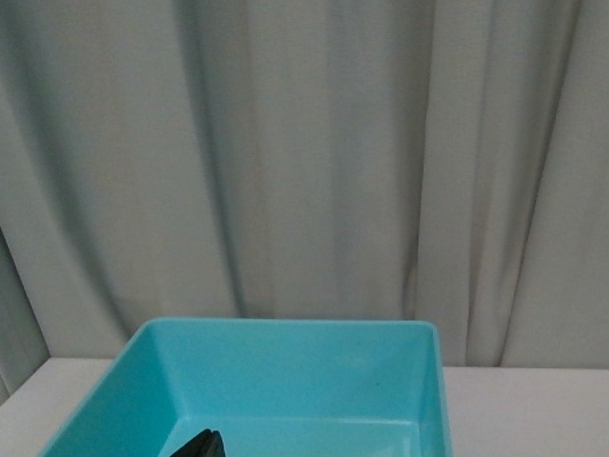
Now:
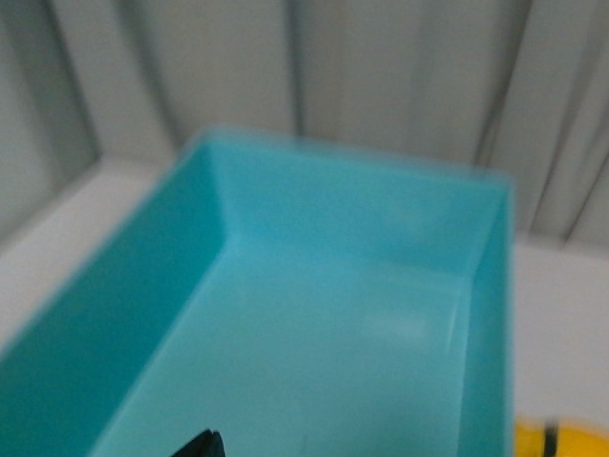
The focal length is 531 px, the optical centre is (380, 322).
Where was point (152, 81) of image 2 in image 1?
[97, 280]
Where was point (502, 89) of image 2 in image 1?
[412, 246]
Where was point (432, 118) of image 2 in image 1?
[356, 278]
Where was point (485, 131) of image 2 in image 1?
[405, 282]
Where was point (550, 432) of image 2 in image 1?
out of view
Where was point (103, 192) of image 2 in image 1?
[52, 387]
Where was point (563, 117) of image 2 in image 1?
[469, 261]
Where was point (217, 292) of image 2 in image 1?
out of view
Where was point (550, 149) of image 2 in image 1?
[464, 289]
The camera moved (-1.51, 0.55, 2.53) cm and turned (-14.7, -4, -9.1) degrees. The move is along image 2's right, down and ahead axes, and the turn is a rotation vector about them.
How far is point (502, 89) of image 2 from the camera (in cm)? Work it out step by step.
In image 1: (412, 246)
Lens distortion: small
With the camera's turn undone = (412, 246) rotated by (14.7, 4, 9.1) degrees = (477, 108)
Shift in x = 477 - 502 = -25 px
Pixels from centre = 477 - 380 = 97 px
Depth = (focal length * move right - pixels from centre * move ahead) / shift = (531 * (-1.51) - 97 * 2.53) / (-25) = (-801.81 - 245.41) / (-25) = -1047.22 / (-25) = 41.9 cm
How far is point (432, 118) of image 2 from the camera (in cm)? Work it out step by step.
In image 1: (356, 278)
Lens distortion: small
With the camera's turn undone = (356, 278) rotated by (14.7, 4, 9.1) degrees = (412, 135)
Shift in x = 412 - 432 = -20 px
Pixels from centre = 412 - 380 = 32 px
Depth = (focal length * move right - pixels from centre * move ahead) / shift = (531 * (-1.51) - 32 * 2.53) / (-20) = (-801.81 - 80.96) / (-20) = -882.77 / (-20) = 44.1 cm
